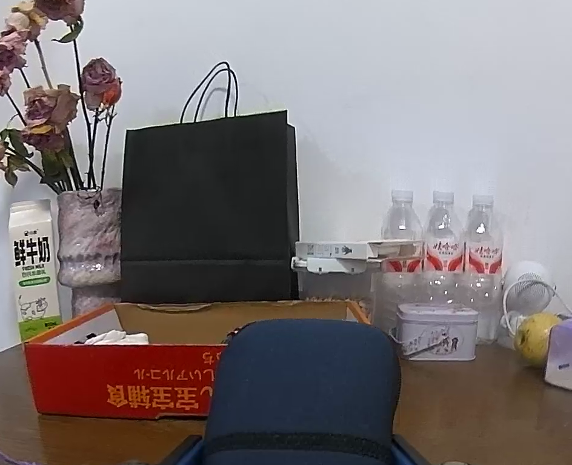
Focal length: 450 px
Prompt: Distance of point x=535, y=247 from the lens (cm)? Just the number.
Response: 64.2

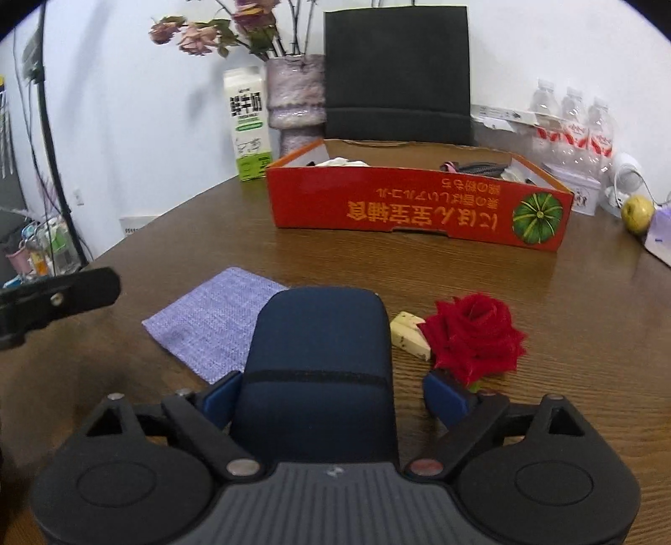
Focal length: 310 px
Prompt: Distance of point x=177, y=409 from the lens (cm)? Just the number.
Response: 7.7

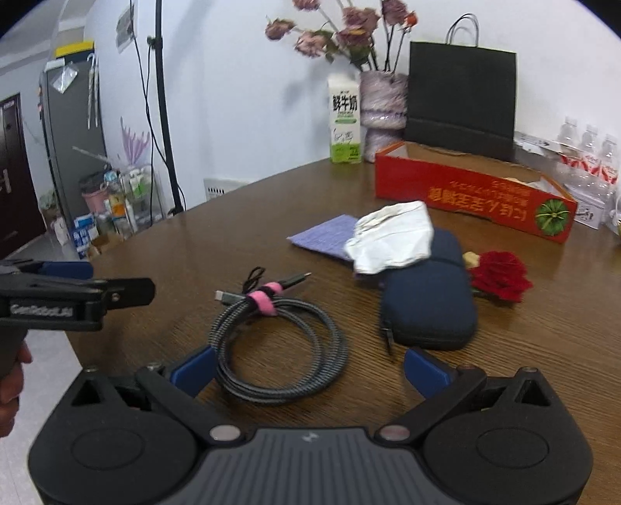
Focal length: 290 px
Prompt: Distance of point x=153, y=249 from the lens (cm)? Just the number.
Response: 32.8

